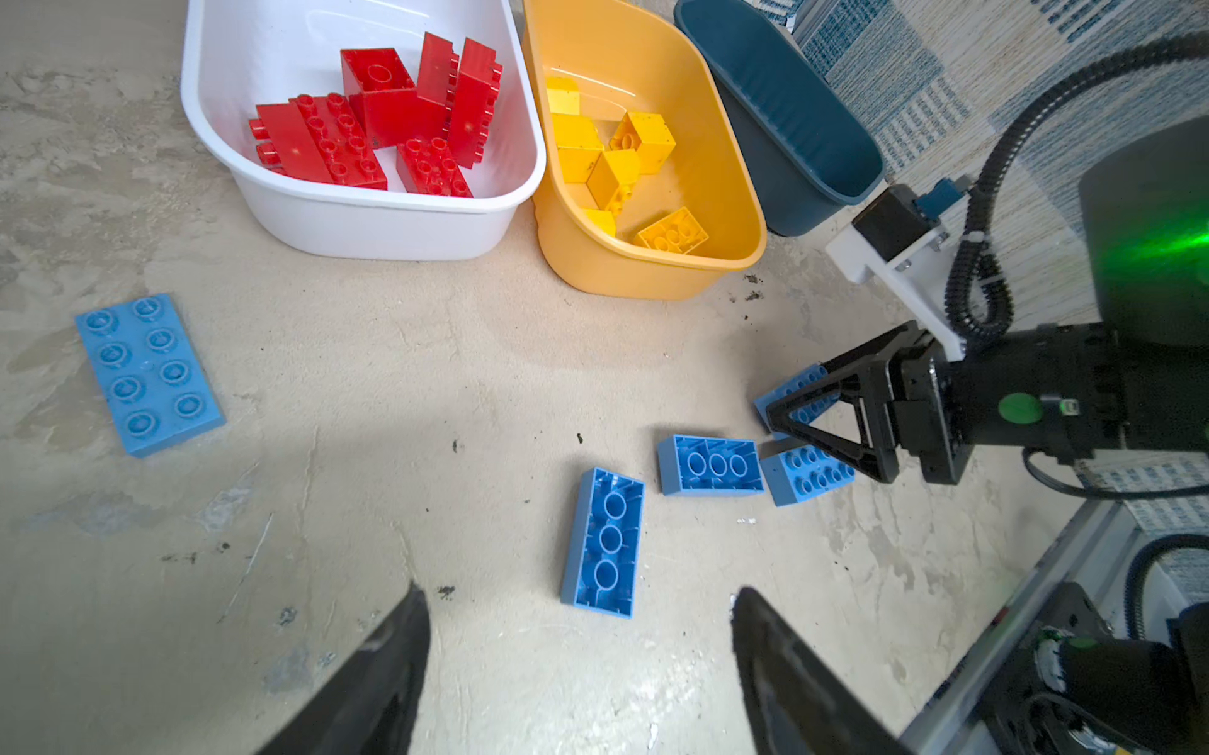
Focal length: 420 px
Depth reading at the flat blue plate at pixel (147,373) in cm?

18.1 cm.

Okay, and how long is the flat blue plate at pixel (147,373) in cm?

6.6 cm.

